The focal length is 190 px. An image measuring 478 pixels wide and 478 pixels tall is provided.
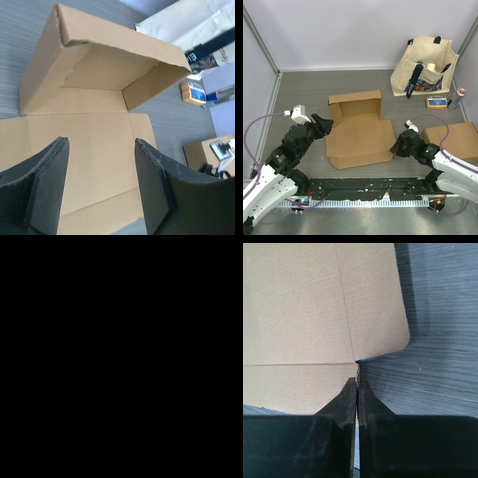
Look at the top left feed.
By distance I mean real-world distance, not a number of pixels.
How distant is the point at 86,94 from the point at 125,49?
19.8 centimetres

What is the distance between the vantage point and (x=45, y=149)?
4.46 inches

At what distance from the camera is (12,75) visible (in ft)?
1.09

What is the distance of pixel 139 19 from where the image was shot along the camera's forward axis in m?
0.64

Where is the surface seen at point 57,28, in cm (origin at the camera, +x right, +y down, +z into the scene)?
(-6.4, -9.6, 20.1)

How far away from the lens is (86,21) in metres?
0.22

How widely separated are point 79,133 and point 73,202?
0.13 meters

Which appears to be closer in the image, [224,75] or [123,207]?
[123,207]

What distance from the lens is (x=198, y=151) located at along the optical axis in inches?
22.35

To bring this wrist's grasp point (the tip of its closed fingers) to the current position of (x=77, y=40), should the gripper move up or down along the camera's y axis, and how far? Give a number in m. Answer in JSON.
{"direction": "up", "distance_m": 0.099}

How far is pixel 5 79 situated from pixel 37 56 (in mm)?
114

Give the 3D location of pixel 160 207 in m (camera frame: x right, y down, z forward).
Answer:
(0.019, 0.039, 0.085)

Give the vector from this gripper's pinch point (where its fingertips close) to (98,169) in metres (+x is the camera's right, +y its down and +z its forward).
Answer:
(-0.025, 0.086, 0.241)

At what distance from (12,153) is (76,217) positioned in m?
0.16

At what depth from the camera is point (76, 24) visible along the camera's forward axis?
0.671ft

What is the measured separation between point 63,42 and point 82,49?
0.03 metres

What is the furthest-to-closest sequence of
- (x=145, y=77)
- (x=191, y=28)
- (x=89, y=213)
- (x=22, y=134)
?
(x=191, y=28) > (x=145, y=77) > (x=89, y=213) > (x=22, y=134)

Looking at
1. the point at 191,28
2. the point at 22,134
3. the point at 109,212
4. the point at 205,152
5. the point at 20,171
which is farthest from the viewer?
the point at 205,152

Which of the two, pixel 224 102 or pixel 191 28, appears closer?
pixel 191 28

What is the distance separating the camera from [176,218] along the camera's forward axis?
2.71 inches

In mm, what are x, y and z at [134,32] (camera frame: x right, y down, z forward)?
(24, -122, 275)

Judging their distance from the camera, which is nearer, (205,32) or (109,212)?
(109,212)

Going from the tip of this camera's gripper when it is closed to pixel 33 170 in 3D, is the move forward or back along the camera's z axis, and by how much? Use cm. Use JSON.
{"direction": "back", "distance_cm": 6.8}

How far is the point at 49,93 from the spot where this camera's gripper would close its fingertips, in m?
0.20

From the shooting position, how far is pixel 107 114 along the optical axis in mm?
443

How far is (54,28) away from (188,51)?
1.491 feet

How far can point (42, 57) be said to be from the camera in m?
0.24
